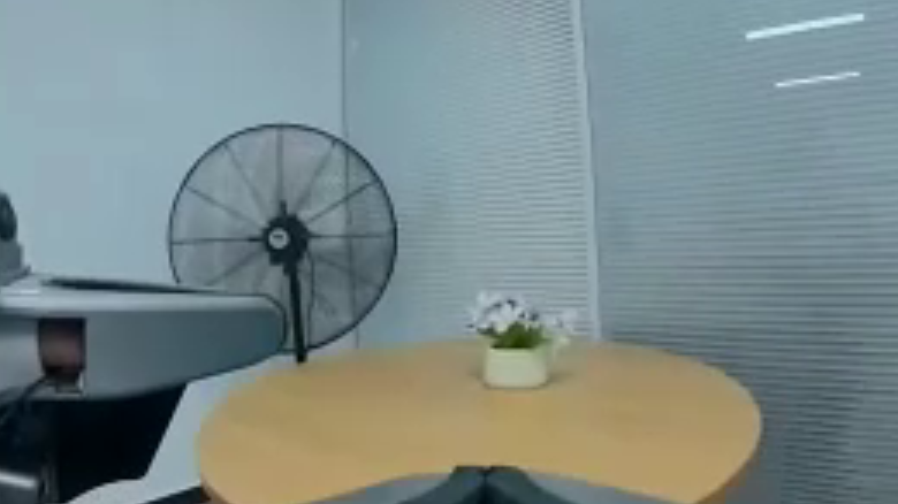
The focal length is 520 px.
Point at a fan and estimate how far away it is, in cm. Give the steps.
Pixel: (281, 212)
Endpoints: (195, 169), (380, 290)
Size in pixels = √((380 - 195)² + (290 - 169)²) = 221 px
Physical size ≈ 76.1 cm
Depth = focal length × physical size / size in pixels = 520 × 76.1 / 221 = 179.1 cm
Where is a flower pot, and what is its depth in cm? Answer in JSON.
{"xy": [502, 367], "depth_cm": 98.4}
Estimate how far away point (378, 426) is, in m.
0.809
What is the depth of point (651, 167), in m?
1.336
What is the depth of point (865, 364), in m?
1.019
